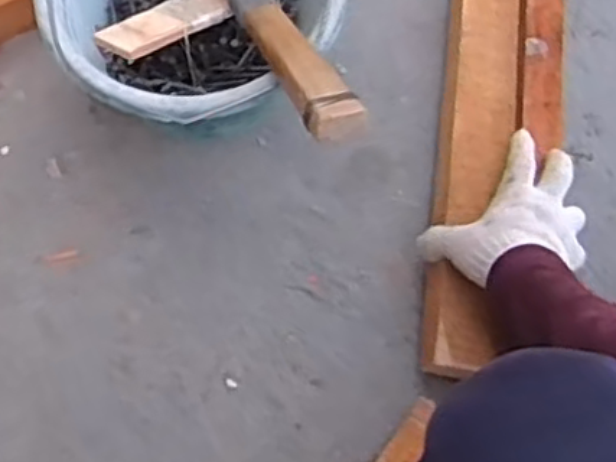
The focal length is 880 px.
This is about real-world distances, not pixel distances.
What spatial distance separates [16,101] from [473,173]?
1.490ft

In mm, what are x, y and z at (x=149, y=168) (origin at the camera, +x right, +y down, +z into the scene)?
(-152, -62, 849)

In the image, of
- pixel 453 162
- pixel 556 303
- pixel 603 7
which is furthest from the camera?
pixel 603 7

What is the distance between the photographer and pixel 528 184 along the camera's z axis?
0.753 m

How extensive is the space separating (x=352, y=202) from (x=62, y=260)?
27.5cm

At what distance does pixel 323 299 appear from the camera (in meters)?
0.819

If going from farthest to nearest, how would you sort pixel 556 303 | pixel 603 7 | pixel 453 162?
pixel 603 7 > pixel 453 162 > pixel 556 303

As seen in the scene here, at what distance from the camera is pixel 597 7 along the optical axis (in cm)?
92.4

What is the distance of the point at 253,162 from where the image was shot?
858mm

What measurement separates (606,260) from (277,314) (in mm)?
311

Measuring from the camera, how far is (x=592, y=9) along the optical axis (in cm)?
92.4

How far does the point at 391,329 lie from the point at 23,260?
34.1cm

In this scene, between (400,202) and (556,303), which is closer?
(556,303)

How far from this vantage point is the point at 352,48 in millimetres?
915

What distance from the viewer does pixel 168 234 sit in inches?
32.77

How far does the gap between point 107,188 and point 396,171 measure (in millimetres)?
276

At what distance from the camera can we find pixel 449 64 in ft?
2.850

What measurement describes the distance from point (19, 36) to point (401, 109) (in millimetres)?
403

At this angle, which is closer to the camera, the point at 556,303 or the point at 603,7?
the point at 556,303

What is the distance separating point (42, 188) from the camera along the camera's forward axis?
0.842m

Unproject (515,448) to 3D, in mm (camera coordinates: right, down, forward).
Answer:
(78, 80, 348)

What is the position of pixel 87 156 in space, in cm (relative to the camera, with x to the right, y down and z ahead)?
(-21.3, -7.3, 85.0)
